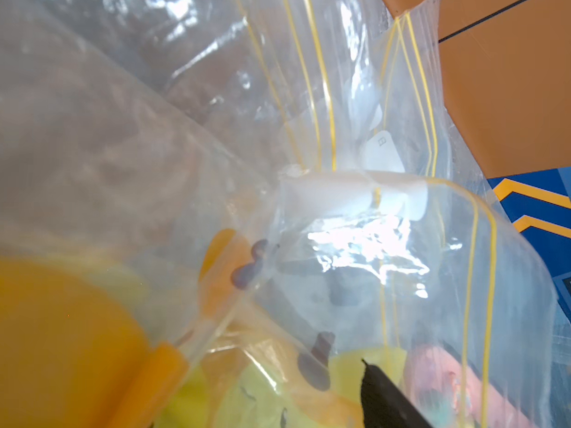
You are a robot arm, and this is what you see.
Which is nearer to us in this shot, the point at (555, 243) or the point at (552, 56)?
point at (552, 56)
In this image, is the point at (486, 50) over 10cm away from the camera?
yes
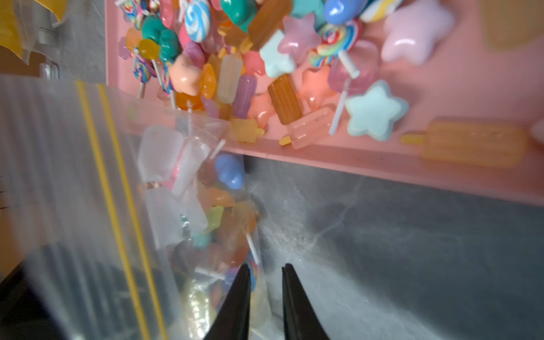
Which is nearer to us in this shot, the point at (487, 105) or the point at (302, 60)?
point at (487, 105)
In this image, is the point at (320, 112) over 7cm away from the camera?
yes
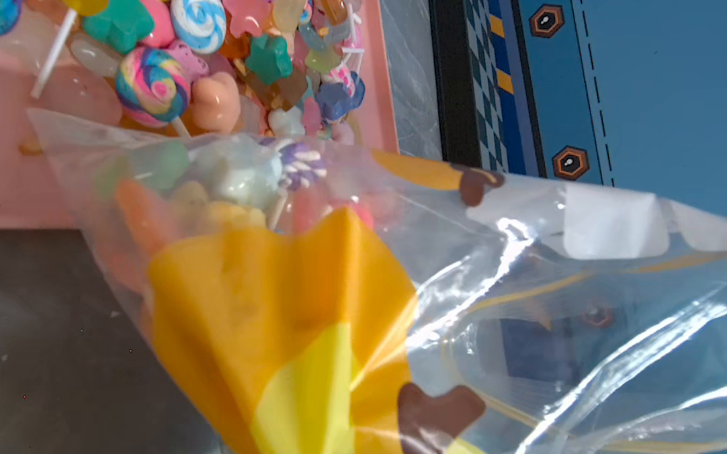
Which is nearer to us in this shot, the point at (717, 344) or the point at (269, 92)?
point at (717, 344)
In this image, is the point at (615, 443) over 30cm away from the camera?
no
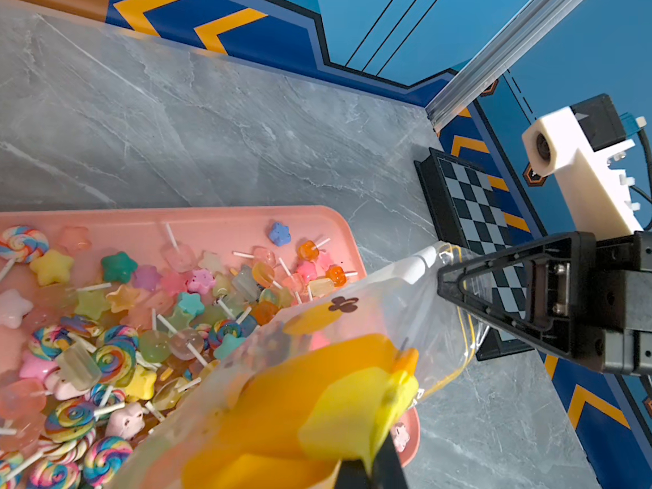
Which is nearer to us in this shot, the point at (3, 77) or the point at (309, 105)?
point at (3, 77)
In this image, is the point at (40, 477) over 10cm away from the camera?
yes
